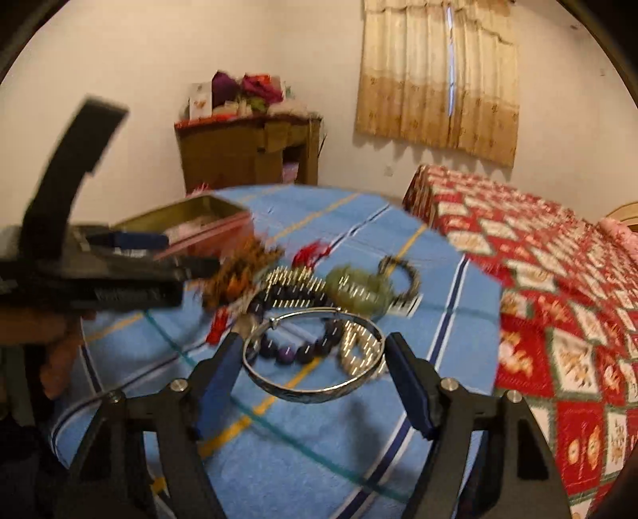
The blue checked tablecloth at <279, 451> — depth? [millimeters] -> About 105mm from the camera.
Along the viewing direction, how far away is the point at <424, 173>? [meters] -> I'd estimate 0.975m.
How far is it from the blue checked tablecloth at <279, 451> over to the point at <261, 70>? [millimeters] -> Looks like 2571mm.
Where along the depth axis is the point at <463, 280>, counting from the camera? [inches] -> The point at <463, 280> sits about 8.4in away.
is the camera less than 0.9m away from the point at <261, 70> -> nope
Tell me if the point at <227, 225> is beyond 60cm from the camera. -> nope
